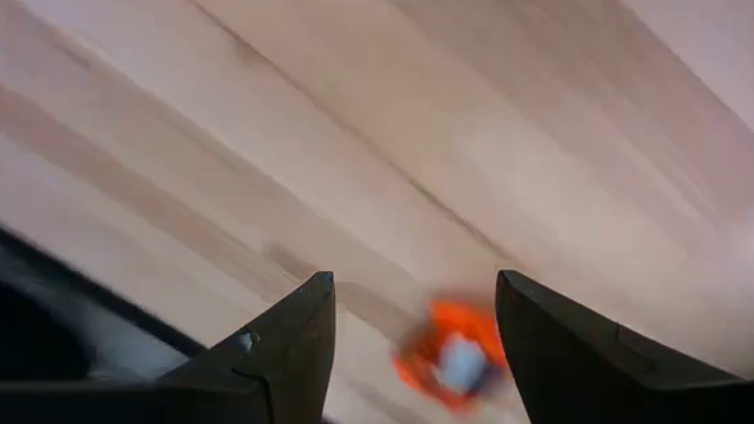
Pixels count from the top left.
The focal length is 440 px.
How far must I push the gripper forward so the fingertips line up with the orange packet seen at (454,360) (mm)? Close to 68 millimeters.
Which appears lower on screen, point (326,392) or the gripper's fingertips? Point (326,392) is lower in the picture.
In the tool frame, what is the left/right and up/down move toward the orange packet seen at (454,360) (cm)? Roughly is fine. It's 2 centimeters to the right and 8 centimeters down.
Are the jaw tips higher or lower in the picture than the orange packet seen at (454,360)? The jaw tips are higher in the picture.
